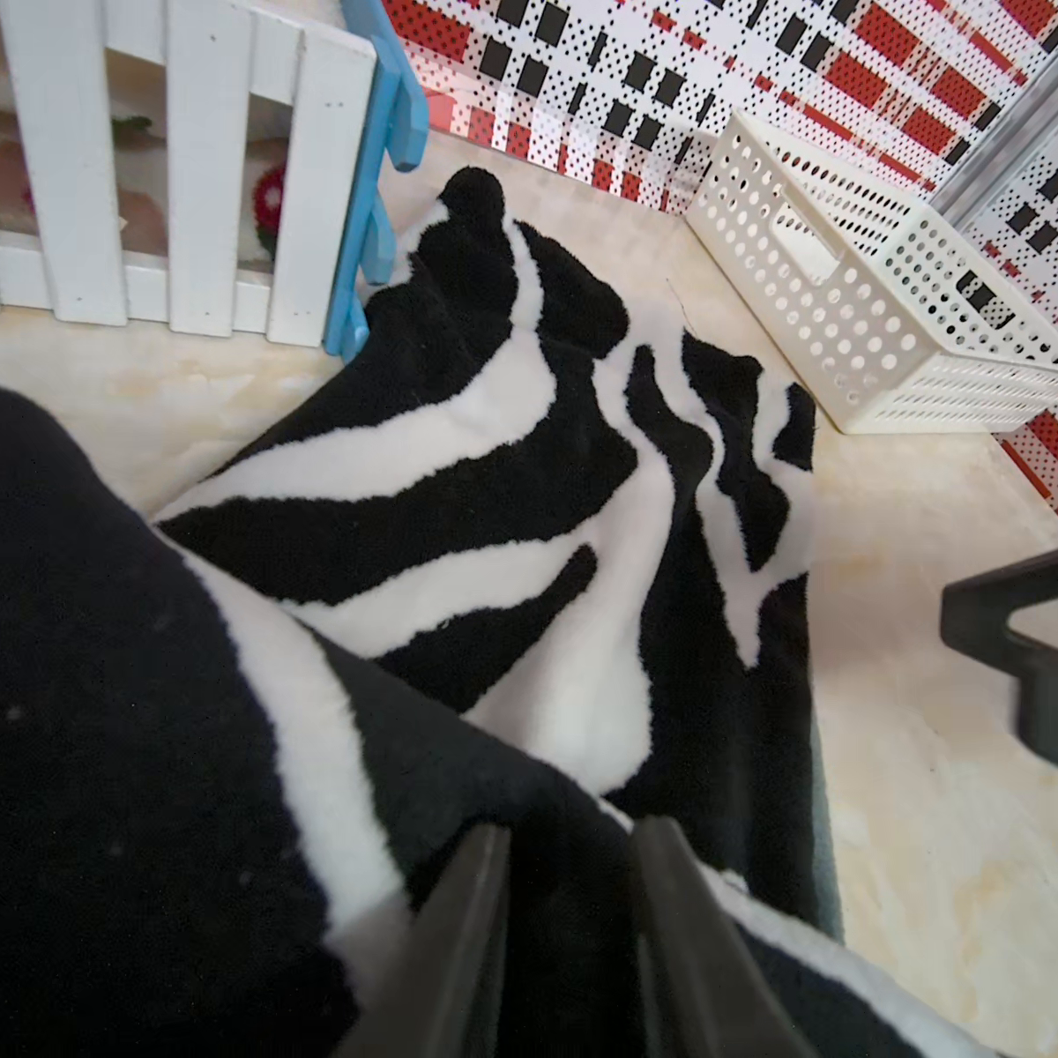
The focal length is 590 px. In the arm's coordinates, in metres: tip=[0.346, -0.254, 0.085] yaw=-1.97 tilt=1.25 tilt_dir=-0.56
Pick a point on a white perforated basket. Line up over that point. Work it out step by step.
White perforated basket: pixel (918, 343)
Going straight down, the gripper lands at: (439, 935)
Offset right in the picture ≈ 0.233 m
Offset up in the picture ≈ 0.291 m
Picture right, in the arm's axes = (cos(yaw), sin(yaw)) = (cos(-1.97), sin(-1.97)) = (-0.389, -0.921)
Picture up, in the arm's axes = (-sin(yaw), cos(yaw)) = (0.921, -0.389)
Move = offset right × picture right + offset up × picture up = 0.233 × (-0.389, -0.921) + 0.291 × (0.921, -0.389) = (0.177, -0.328) m
New position = tip + move = (0.346, -0.254) + (0.177, -0.328) = (0.523, -0.582) m
Distance to move = √(0.177² + (-0.328)²) = 0.373 m
Lined up to begin with (within 0.02 m)? 0.373 ≥ 0.02, so no
